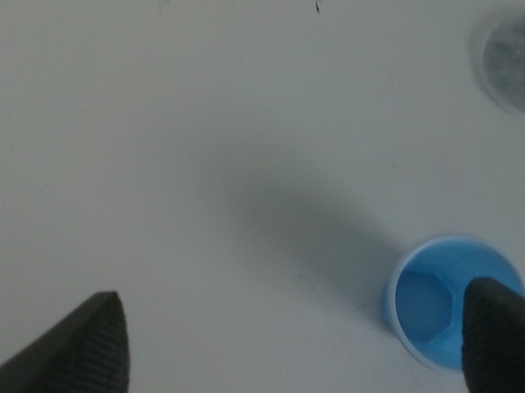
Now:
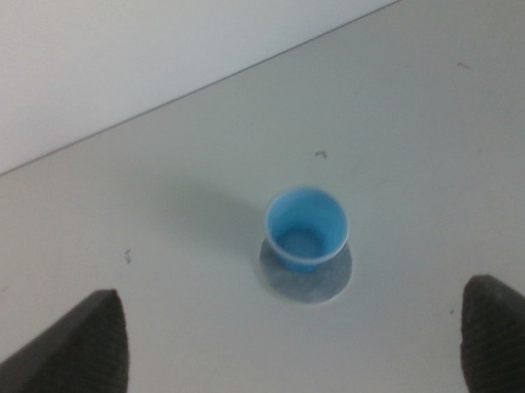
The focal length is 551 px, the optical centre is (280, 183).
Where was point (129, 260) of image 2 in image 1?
[332, 5]
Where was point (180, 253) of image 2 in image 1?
[393, 15]
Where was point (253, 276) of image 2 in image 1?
[477, 69]
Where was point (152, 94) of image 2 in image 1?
out of view
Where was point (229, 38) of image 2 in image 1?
out of view
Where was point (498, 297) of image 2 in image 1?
on the gripper
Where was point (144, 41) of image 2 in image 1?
out of view
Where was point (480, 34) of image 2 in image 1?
out of view
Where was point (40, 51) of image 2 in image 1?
out of view
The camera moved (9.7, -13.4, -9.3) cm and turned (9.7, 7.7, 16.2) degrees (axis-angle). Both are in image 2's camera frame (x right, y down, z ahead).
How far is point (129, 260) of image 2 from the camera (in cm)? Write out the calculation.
Match in image 1: (332, 5)
Lens distortion: small
Corrected for the turn = (332, 5) rotated by (-9.7, -7.7, -16.2) degrees = (221, 105)
Disparity in y = 105 - 260 = -155 px
Pixels from centre = 105 - 183 = -78 px
Depth = (focal length * move down - pixels from centre * move ahead) / disparity = (551 * (-13.4) - (-78) * (-9.3)) / (-155) = (-7383.4 - 725.4) / (-155) = -8108.8 / (-155) = 52.3 cm
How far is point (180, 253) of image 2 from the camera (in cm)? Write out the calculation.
Match in image 1: (393, 15)
Lens distortion: small
Corrected for the turn = (393, 15) rotated by (-9.7, -7.7, -16.2) degrees = (280, 100)
Disparity in y = 100 - 253 = -153 px
Pixels from centre = 100 - 183 = -83 px
Depth = (focal length * move down - pixels from centre * move ahead) / disparity = (551 * (-13.4) - (-83) * (-9.3)) / (-153) = (-7383.4 - 771.9) / (-153) = -8155.3 / (-153) = 53.3 cm
